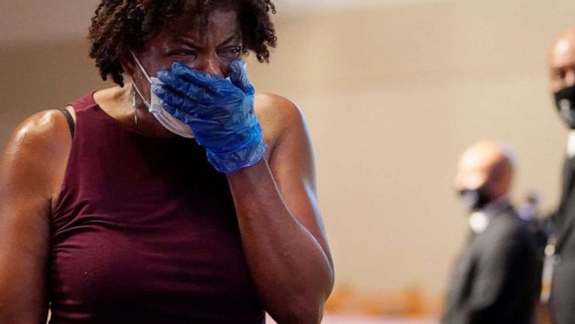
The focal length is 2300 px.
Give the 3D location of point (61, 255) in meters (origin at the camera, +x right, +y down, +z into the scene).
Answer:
(-0.28, 0.12, 2.89)

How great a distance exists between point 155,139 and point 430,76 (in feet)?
53.0

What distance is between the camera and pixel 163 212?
9.48ft

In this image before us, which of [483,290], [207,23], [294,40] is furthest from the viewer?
[294,40]

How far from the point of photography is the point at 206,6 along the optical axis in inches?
111

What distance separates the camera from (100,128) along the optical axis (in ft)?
9.87

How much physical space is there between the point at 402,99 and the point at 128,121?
16.2 metres

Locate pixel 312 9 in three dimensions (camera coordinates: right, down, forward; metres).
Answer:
(0.21, -1.28, 19.35)

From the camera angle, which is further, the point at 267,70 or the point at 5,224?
the point at 267,70

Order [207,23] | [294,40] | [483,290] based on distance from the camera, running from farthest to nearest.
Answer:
[294,40] > [483,290] > [207,23]

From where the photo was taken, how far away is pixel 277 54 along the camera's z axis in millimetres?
19663

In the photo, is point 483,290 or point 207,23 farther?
point 483,290

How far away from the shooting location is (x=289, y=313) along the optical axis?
2863 mm

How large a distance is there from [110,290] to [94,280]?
25 mm

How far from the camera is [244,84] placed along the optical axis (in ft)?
9.29

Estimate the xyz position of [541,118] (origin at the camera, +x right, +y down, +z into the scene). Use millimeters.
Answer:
(2010, -345, 18178)

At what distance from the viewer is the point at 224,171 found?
9.26ft

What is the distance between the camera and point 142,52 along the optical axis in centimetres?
294

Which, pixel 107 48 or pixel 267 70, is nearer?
pixel 107 48

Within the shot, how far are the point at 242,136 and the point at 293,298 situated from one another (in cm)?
23

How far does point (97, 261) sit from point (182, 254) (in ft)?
0.35

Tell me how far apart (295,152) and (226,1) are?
29cm

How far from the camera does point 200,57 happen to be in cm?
282
